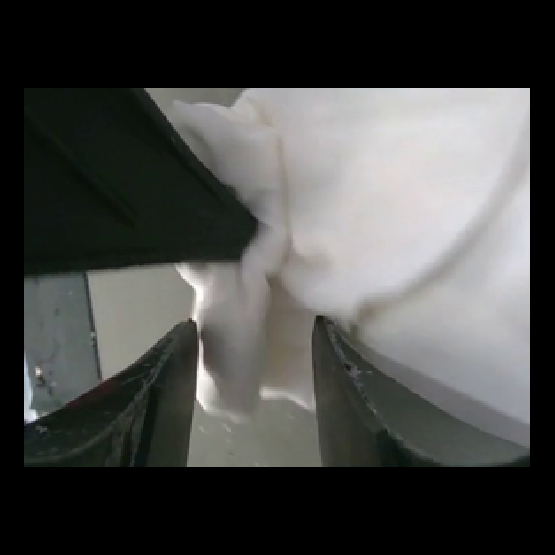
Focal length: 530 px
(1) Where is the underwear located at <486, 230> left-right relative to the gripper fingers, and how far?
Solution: Right: 5.1 cm.
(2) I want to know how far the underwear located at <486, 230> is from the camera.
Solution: About 11.5 cm.
